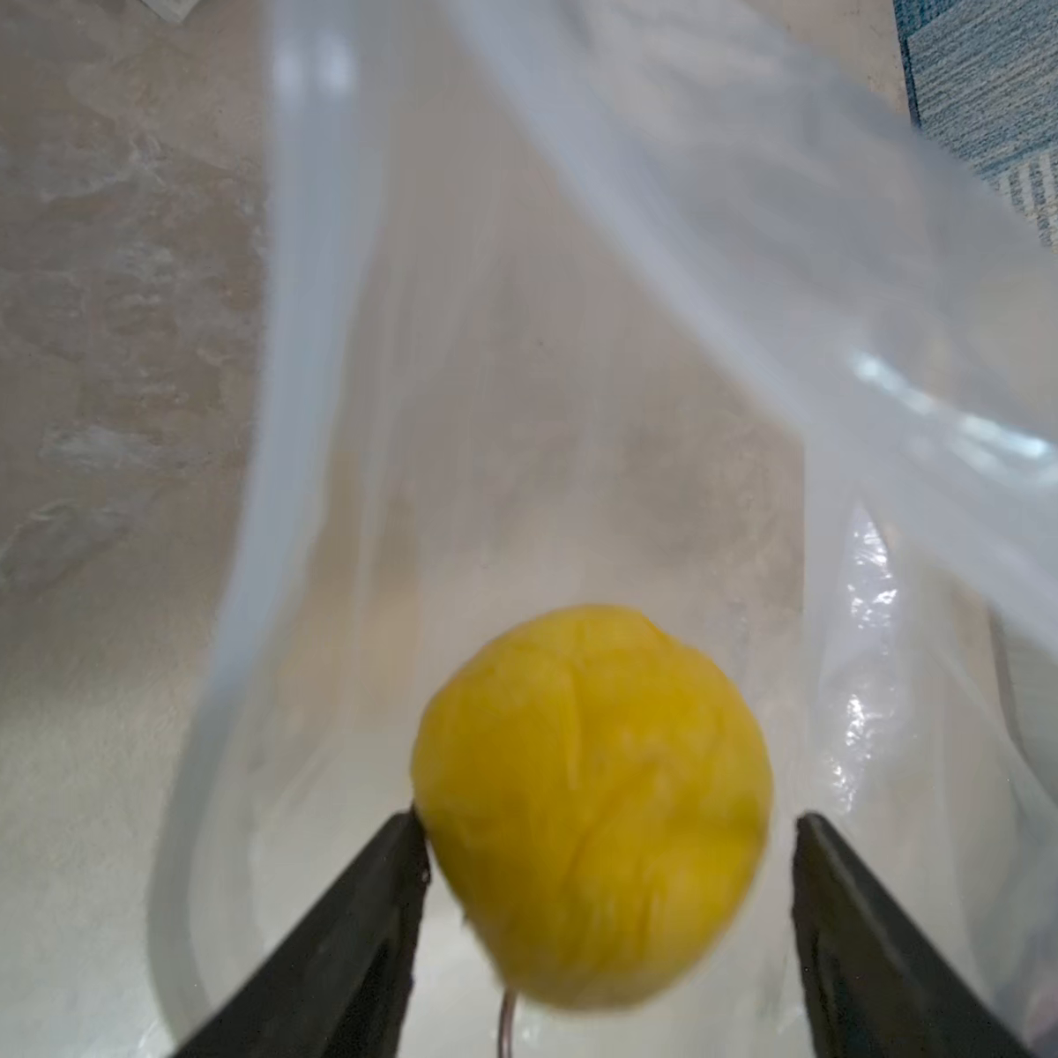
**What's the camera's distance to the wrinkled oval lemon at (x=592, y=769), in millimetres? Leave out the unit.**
86

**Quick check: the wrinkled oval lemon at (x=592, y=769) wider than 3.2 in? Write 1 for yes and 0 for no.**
0

